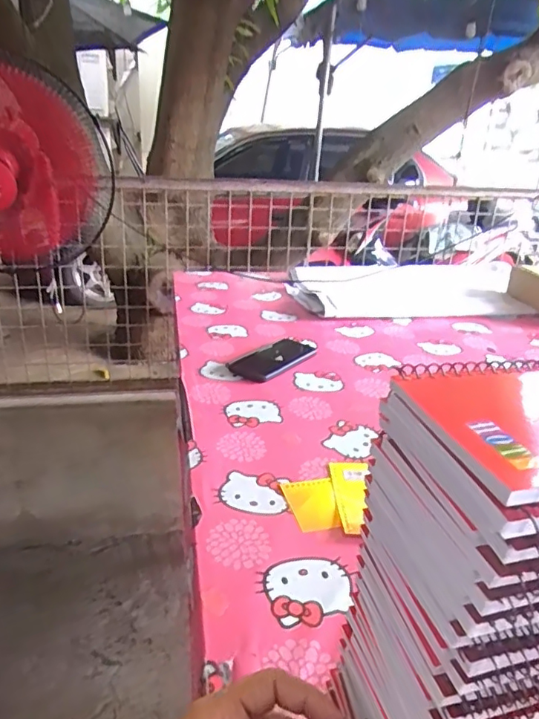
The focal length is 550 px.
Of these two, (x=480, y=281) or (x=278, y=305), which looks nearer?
(x=278, y=305)

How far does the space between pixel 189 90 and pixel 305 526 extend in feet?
7.829

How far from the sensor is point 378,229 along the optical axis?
159.3 centimetres

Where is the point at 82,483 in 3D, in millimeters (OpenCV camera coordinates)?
(-559, 372, 1637)

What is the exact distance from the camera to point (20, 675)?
4.378 ft

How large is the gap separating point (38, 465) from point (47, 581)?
0.333 meters

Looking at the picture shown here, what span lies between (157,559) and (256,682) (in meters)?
1.433

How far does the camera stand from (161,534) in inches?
68.44

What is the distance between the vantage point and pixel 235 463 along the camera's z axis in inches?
25.89

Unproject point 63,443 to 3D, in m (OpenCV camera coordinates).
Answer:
(-0.592, 0.240, 1.571)

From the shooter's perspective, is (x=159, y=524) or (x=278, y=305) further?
(x=159, y=524)

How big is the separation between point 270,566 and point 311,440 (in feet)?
0.754

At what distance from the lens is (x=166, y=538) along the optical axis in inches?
67.84

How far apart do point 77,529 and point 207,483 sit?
49.68 inches

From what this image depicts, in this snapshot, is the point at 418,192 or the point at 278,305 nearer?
the point at 278,305

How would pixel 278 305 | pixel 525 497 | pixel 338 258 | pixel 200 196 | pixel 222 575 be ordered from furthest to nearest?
pixel 338 258 > pixel 200 196 > pixel 278 305 > pixel 222 575 > pixel 525 497

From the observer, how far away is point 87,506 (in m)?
1.675

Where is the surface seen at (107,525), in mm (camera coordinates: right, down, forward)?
(-508, 520, 1714)

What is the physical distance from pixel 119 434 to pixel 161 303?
1365 millimetres

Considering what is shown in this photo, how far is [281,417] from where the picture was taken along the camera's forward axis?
76.7 cm

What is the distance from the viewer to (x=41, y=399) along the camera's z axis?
154.5cm

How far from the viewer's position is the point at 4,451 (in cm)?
154.0

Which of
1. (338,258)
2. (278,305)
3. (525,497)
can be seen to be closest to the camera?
(525,497)
